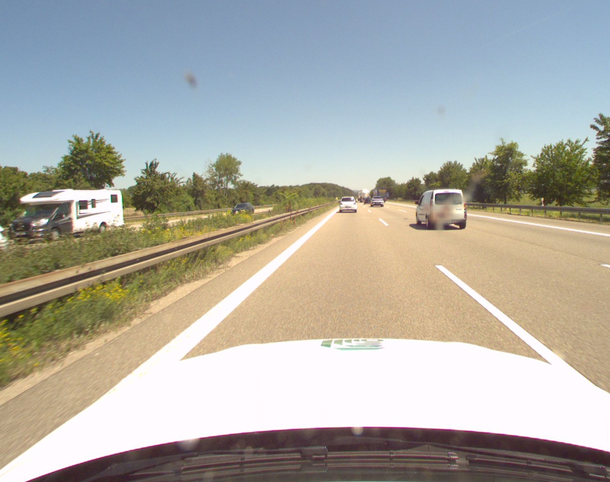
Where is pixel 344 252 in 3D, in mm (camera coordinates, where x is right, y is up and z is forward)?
(1132, -283, 10732)

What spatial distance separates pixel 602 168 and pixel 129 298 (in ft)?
94.9

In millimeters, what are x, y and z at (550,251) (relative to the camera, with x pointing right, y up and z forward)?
(6438, -300, 9536)

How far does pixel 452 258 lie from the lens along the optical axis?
9.16 m

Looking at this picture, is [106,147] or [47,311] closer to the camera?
[47,311]

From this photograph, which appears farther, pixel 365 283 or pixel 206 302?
pixel 365 283

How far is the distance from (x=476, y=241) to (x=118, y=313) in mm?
10561

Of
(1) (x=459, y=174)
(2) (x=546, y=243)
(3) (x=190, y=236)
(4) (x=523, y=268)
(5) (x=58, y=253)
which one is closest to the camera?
(5) (x=58, y=253)

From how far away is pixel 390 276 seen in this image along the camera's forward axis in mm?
7302

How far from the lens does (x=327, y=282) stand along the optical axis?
7039 millimetres

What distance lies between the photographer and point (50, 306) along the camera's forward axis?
476 centimetres

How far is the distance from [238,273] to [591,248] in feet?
31.1

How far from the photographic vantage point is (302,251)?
10991mm

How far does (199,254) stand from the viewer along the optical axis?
902cm

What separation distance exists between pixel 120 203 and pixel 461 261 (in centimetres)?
2513

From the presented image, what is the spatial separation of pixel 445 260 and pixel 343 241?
15.5 feet

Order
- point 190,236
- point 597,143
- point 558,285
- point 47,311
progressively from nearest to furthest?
point 47,311
point 558,285
point 190,236
point 597,143

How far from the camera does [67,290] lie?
16.2 feet

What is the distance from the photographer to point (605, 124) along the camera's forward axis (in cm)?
2211

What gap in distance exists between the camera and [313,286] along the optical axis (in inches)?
268

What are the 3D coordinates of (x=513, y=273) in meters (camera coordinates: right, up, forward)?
(4.05, -0.62, 7.20)

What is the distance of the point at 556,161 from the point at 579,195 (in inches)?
159

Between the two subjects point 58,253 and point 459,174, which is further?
point 459,174
